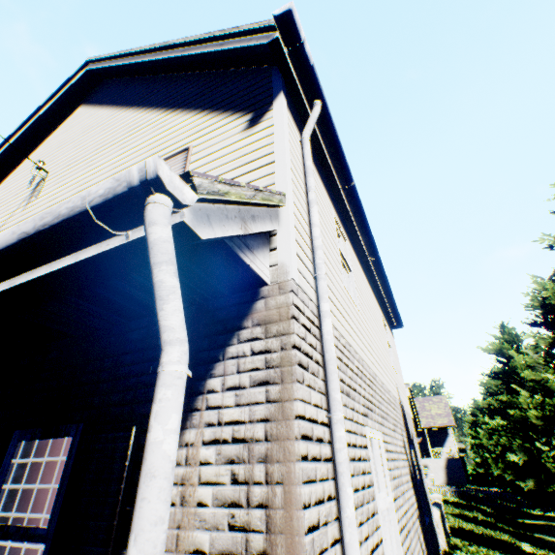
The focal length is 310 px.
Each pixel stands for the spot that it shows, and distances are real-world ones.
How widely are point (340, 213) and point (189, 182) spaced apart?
5269mm

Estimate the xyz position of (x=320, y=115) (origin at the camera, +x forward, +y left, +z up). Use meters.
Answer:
(4.73, -0.65, 2.47)

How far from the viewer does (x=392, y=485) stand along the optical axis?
14.3ft

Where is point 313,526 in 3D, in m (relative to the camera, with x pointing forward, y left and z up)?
(1.80, -0.21, -1.45)

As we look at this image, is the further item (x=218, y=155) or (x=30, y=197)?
(x=30, y=197)

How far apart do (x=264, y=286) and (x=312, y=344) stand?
63 centimetres

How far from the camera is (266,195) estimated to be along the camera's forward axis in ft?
8.27

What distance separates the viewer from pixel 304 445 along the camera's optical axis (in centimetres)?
197

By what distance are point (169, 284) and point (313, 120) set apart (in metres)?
3.94

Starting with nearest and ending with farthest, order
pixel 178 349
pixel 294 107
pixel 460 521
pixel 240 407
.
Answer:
1. pixel 178 349
2. pixel 240 407
3. pixel 294 107
4. pixel 460 521

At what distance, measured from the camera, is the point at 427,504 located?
818 centimetres

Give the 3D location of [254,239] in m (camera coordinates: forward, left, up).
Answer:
(2.55, 0.19, 0.31)

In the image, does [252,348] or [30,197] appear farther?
[30,197]

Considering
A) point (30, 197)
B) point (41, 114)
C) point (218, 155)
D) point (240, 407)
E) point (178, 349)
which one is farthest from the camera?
point (41, 114)

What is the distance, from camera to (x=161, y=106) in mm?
5612

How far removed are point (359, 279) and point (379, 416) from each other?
2900 millimetres

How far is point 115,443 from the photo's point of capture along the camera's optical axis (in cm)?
252

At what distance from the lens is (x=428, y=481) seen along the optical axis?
37.2 metres

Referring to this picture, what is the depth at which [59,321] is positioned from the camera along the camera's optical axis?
3137mm

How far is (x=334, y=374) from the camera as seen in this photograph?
2.59 meters

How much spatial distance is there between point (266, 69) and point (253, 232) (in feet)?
11.2

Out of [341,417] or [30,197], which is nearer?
[341,417]

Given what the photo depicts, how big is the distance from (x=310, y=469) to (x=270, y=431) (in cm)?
33
